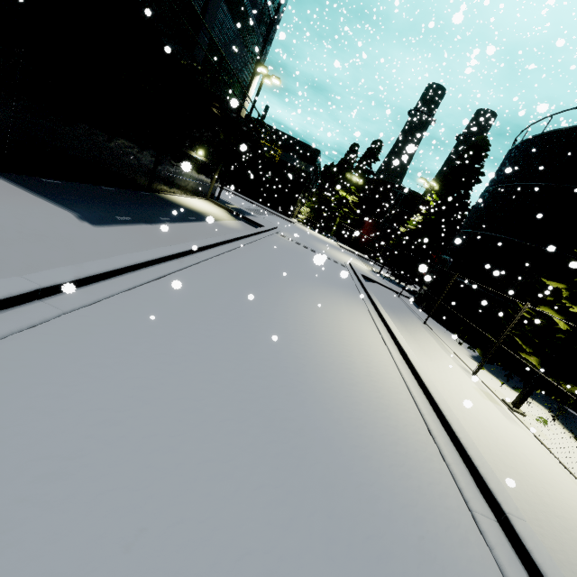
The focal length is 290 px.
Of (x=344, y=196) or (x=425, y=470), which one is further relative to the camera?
(x=344, y=196)

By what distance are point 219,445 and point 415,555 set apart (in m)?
2.47

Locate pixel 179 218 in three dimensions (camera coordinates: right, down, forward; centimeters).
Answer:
(-486, -312, 1290)

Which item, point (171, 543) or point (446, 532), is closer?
point (171, 543)

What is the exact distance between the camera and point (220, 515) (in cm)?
268

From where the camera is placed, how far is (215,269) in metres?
8.94

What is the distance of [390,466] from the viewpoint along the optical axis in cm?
433

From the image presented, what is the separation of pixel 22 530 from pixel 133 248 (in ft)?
23.3

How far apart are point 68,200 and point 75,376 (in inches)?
281

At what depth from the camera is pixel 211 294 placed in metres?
7.08

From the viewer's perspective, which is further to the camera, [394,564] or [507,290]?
[507,290]

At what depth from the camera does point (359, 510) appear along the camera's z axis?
133 inches

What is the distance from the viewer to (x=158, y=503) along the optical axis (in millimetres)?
2537

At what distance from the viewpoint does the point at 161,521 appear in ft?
7.96

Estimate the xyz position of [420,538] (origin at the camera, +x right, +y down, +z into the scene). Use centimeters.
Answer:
(156, 296, 341)

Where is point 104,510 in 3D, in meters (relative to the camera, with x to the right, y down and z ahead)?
(-1.49, 1.79, 2.33)

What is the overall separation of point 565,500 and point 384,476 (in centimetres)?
445

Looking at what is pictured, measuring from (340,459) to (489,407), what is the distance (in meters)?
6.93

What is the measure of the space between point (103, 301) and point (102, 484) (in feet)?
10.3

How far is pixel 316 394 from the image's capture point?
5.19 metres

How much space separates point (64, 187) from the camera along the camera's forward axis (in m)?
9.12

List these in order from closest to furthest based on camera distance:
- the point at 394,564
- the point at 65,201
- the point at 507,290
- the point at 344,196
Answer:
the point at 394,564 → the point at 65,201 → the point at 507,290 → the point at 344,196

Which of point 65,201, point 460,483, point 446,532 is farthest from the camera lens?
point 65,201
